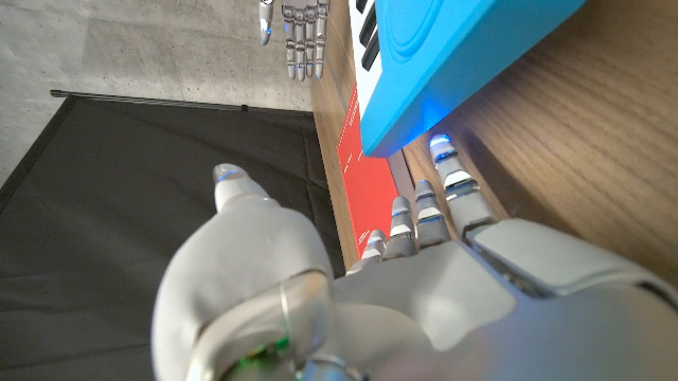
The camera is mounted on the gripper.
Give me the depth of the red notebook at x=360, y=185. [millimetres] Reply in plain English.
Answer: The red notebook at x=360, y=185 lies at roughly 362 millimetres from the camera.
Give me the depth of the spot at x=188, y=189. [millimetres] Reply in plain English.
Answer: The spot at x=188, y=189 lies at roughly 683 millimetres from the camera.
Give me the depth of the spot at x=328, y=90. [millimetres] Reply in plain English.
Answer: The spot at x=328, y=90 lies at roughly 697 millimetres from the camera.
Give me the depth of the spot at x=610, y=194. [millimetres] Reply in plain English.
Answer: The spot at x=610, y=194 lies at roughly 120 millimetres from the camera.
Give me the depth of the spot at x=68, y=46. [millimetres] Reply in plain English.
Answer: The spot at x=68, y=46 lies at roughly 768 millimetres from the camera.
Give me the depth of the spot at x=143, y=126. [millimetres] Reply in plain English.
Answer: The spot at x=143, y=126 lies at roughly 796 millimetres from the camera.
